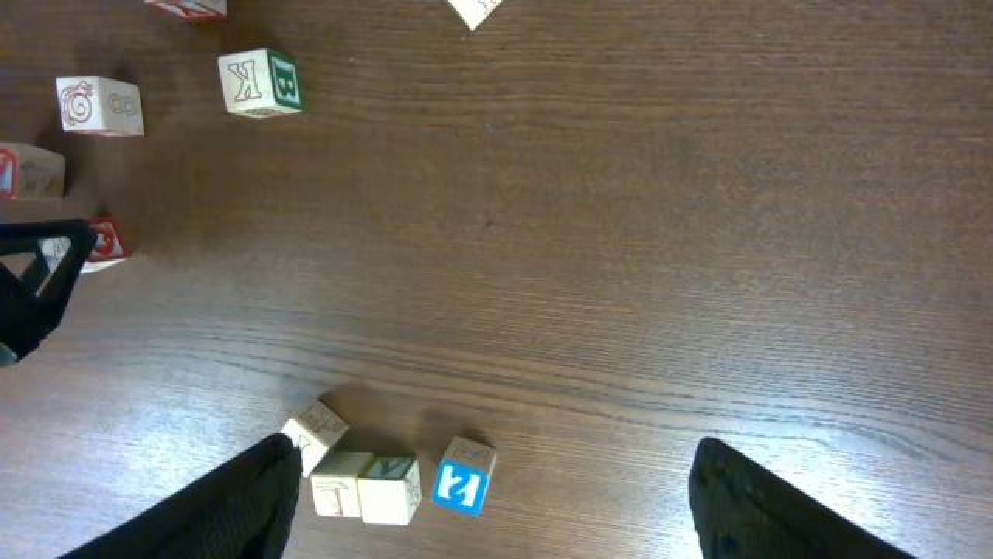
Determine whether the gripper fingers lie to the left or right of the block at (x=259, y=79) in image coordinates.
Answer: right
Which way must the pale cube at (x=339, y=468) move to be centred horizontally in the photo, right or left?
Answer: right
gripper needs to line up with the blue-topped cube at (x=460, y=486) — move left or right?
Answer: left
